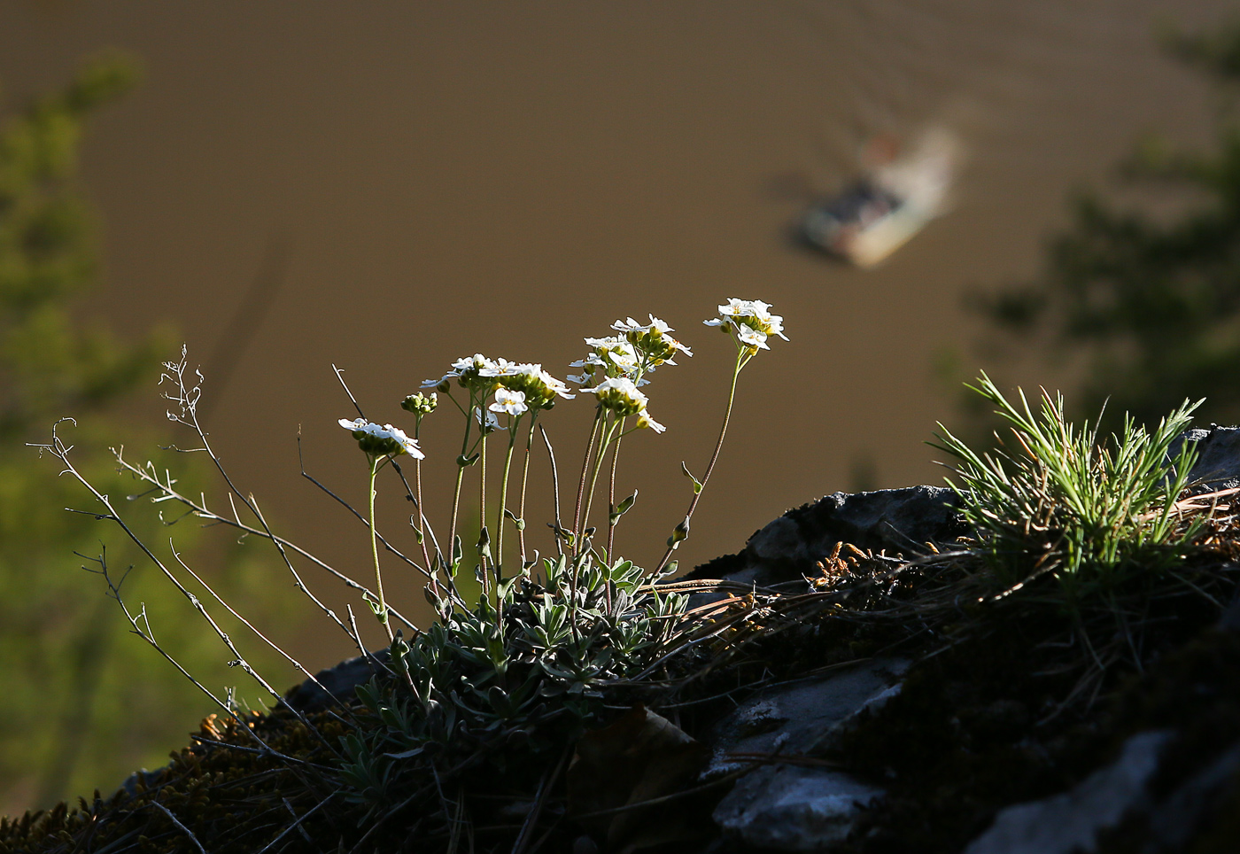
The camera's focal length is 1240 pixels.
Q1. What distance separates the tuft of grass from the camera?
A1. 380 millimeters.

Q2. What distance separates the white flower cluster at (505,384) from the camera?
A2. 424 millimeters.

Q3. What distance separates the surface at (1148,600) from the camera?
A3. 362 millimeters.

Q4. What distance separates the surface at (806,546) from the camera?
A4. 526 millimeters.

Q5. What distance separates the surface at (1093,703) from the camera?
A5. 342 millimeters.

